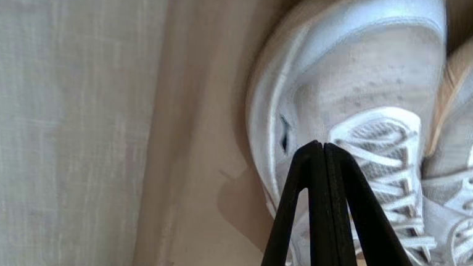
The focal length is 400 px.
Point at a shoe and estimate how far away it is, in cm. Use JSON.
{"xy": [346, 81], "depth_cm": 17.4}
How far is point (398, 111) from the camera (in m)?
0.18
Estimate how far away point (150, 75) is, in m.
0.25
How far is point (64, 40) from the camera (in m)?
0.23
